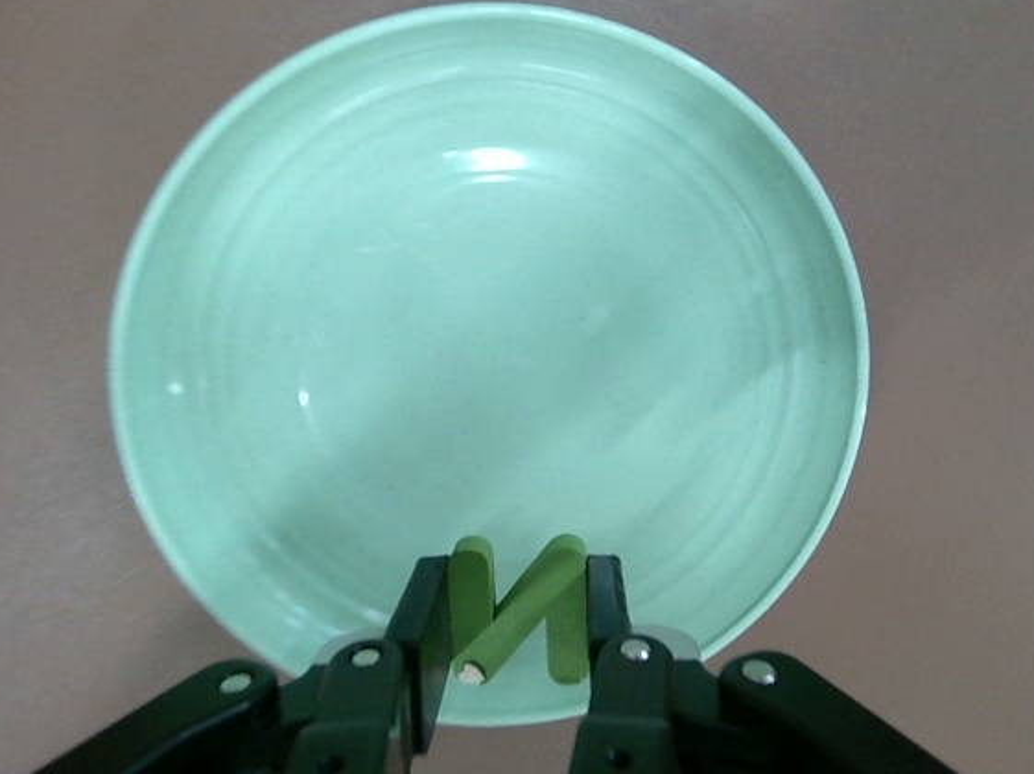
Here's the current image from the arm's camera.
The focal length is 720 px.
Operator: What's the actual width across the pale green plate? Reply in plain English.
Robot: Looks like 0.193 m.
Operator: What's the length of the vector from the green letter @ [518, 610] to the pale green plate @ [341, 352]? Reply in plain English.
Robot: 0.092 m
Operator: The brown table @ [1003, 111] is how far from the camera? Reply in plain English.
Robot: Roughly 0.205 m.
